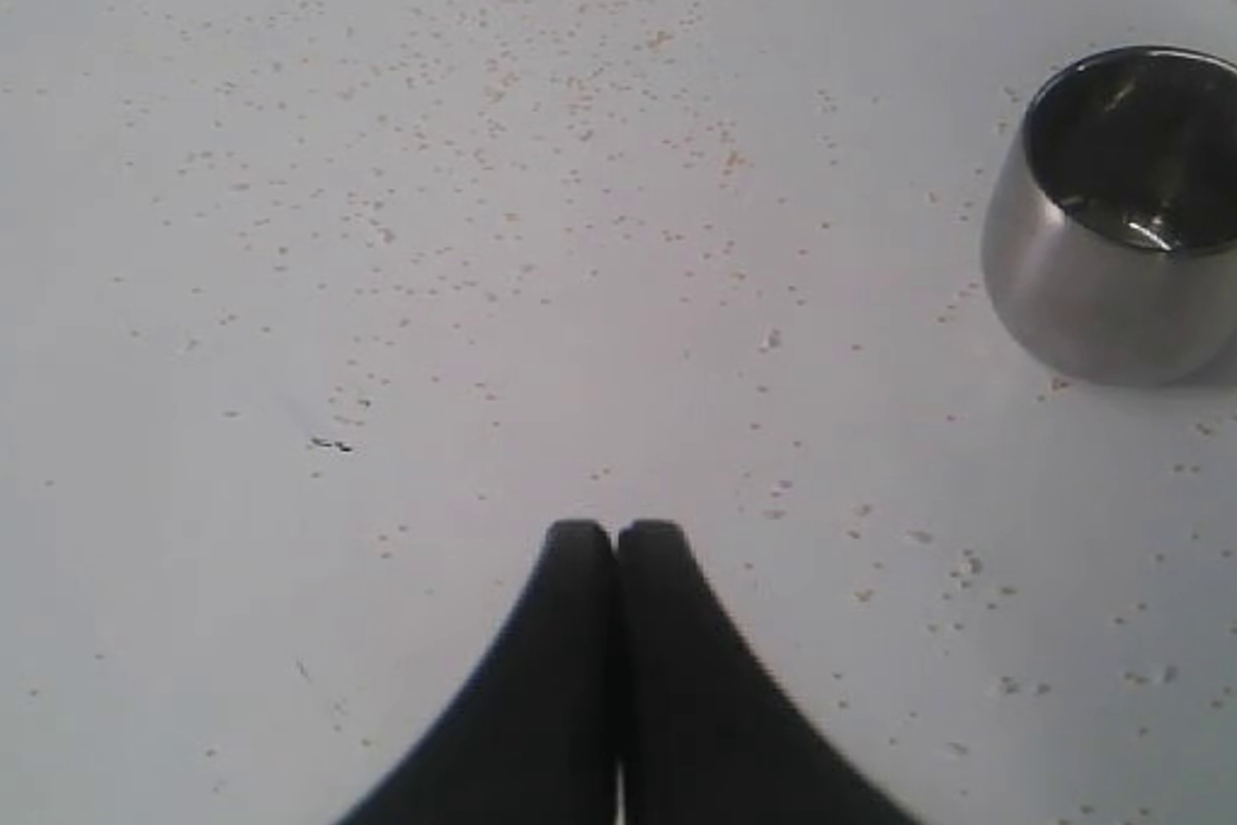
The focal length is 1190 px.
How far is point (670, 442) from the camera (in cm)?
35.7
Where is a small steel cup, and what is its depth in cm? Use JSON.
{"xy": [1150, 185], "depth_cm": 34.1}
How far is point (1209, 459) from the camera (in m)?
0.331
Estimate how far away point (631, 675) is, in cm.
8.8
